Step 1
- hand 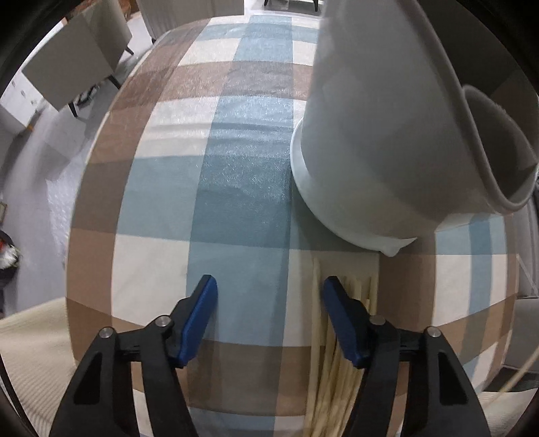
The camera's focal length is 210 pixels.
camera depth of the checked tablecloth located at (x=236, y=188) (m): 0.137
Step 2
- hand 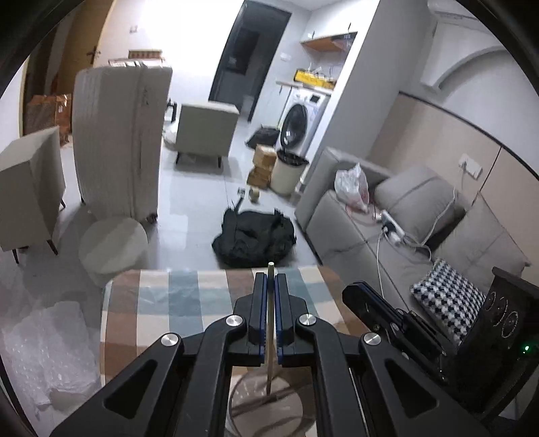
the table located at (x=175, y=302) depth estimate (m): 0.356
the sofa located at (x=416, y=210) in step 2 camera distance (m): 0.850
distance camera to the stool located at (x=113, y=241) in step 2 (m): 0.571
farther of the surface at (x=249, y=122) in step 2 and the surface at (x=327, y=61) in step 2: surface at (x=249, y=122) in step 2
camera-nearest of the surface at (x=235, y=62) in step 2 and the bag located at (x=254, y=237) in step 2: bag located at (x=254, y=237) in step 2
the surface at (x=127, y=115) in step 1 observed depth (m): 0.148
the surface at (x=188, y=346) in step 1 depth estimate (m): 0.068
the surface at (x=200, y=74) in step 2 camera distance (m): 1.835
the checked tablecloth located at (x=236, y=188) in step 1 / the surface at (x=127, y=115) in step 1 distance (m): 0.149
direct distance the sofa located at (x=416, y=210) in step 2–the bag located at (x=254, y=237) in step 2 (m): 0.827
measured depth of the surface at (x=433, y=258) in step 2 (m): 0.803
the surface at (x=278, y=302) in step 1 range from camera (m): 0.125
